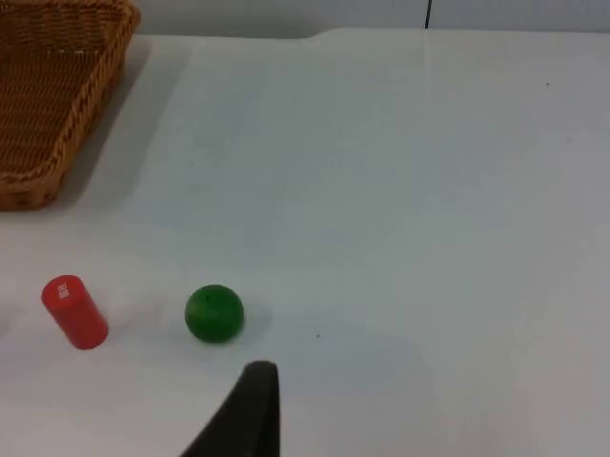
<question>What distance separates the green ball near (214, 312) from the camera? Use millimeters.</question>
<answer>416</answer>
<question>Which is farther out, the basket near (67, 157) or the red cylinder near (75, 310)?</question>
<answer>basket</answer>
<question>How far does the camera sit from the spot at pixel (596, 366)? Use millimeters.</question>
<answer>426</answer>
